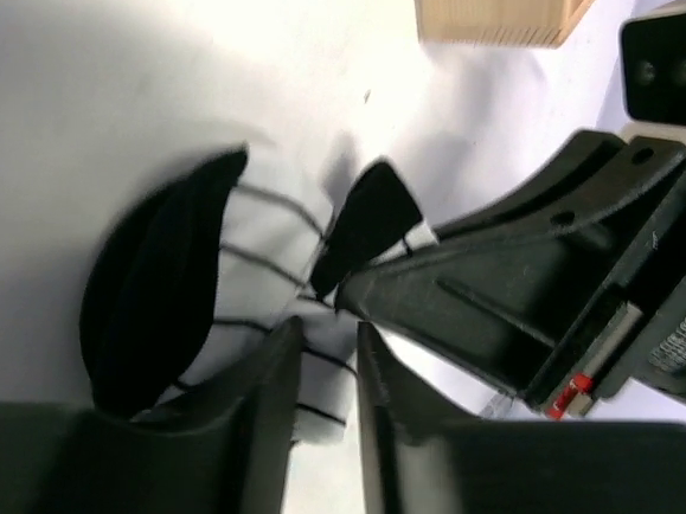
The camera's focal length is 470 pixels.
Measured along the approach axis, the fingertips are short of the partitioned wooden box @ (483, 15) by 95mm.
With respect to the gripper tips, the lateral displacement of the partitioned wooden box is 54mm right.
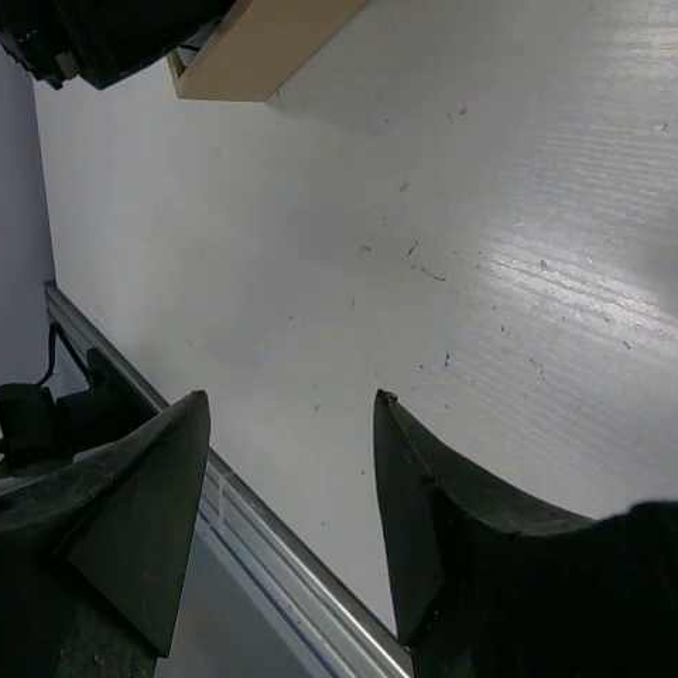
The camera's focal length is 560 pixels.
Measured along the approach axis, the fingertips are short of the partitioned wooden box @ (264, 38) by 180mm.
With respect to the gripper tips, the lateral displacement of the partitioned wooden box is 16mm left.
